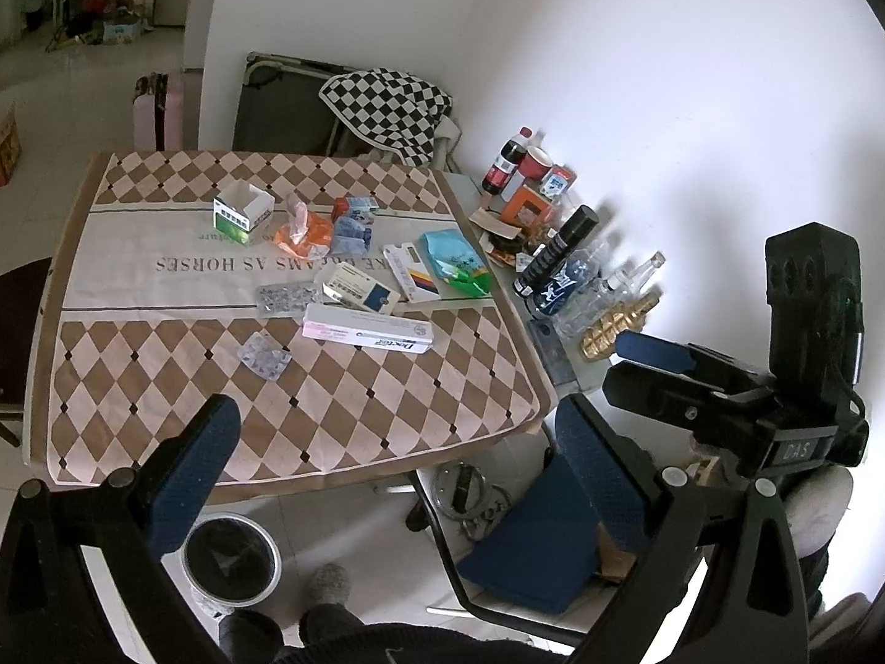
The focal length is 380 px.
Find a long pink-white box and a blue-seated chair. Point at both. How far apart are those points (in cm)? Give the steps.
Long pink-white box: pixel (366, 330), depth ≈ 59.7 cm
Blue-seated chair: pixel (535, 537), depth ≈ 64.6 cm
Offset across the image ≈ 59.0 cm
Depth offset = 64.6 − 59.7 = 4.9 cm
Straight-line distance = √(offset across the image² + depth offset²) = √(59.0² + 4.9²) = 59.2 cm
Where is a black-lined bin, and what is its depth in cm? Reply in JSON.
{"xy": [232, 559], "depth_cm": 74.8}
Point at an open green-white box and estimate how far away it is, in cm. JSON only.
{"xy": [242, 212], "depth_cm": 59.8}
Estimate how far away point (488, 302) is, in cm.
79.0
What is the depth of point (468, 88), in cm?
124.7
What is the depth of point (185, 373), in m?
0.481
